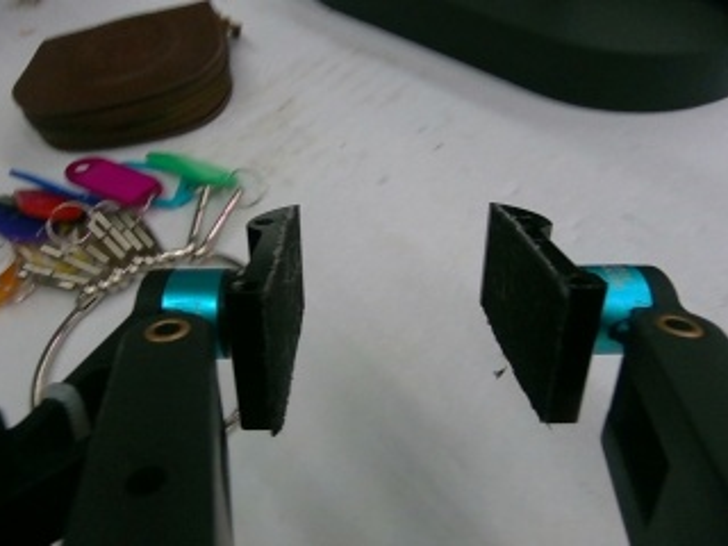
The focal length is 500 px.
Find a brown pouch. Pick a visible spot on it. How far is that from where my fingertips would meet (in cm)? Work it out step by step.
Where the fingertips would meet: pixel (393, 301), depth ≈ 11.2 cm
Brown pouch: pixel (126, 83), depth ≈ 23.8 cm
Ahead = object depth - fingertip depth = 23.8 - 11.2 = 12.6 cm
Right of the fingertips ≈ -11.9 cm
Down from the fingertips ≈ -9.8 cm
Straight-line distance = sqrt(ahead^2 + right^2 + down^2) = sqrt(12.6^2 + (-11.9)^2 + (-9.8)^2) = 19.9 cm
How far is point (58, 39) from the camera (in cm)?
27.2
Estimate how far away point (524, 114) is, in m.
0.234
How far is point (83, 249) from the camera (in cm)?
20.3
